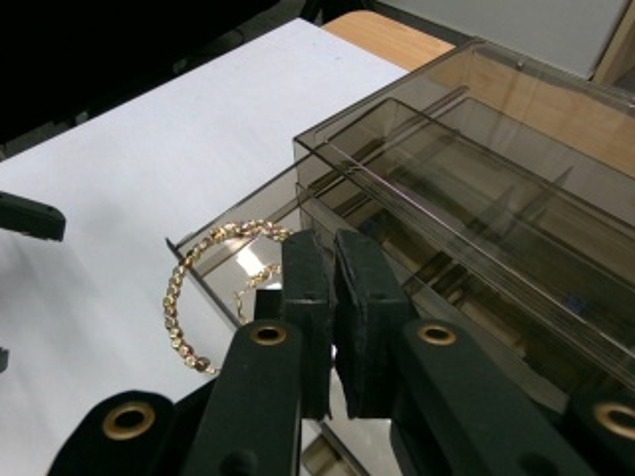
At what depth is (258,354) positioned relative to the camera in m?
0.07

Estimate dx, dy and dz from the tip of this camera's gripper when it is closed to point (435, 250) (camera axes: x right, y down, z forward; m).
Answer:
(0.045, -0.001, 0.060)

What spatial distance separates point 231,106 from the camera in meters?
0.40

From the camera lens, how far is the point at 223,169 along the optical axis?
0.35 metres

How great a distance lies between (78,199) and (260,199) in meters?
0.22

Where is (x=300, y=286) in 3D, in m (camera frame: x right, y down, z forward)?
(-0.003, 0.009, 0.080)

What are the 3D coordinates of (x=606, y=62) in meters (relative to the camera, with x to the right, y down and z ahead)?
(0.824, -0.504, 1.288)

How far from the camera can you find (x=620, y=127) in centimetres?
22.6

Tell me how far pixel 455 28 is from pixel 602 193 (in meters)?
1.63

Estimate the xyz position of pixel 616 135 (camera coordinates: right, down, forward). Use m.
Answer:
(0.151, -0.052, 0.229)

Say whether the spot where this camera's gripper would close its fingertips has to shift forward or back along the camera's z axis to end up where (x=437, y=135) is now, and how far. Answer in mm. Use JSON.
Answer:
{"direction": "forward", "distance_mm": 103}

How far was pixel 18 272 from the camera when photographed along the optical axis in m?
0.29

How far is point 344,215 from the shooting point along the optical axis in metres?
0.20

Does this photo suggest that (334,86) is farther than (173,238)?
Yes

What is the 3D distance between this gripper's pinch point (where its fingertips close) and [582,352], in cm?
9.1

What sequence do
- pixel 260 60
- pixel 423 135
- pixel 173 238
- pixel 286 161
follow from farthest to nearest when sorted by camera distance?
pixel 260 60
pixel 286 161
pixel 173 238
pixel 423 135

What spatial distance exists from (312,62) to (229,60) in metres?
0.09

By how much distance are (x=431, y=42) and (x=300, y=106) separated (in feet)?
0.63

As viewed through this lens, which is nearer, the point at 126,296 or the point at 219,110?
the point at 126,296

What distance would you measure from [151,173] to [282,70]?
0.17 metres

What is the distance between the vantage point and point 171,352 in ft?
0.82

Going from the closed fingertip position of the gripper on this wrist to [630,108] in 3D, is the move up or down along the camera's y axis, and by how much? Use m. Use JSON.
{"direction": "up", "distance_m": 0.070}

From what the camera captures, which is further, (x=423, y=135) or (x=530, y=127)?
(x=530, y=127)

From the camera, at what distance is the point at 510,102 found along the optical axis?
0.833 feet

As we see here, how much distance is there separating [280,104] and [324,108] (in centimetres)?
4.2

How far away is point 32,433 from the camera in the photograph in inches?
8.79

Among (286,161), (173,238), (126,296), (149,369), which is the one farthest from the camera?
(286,161)
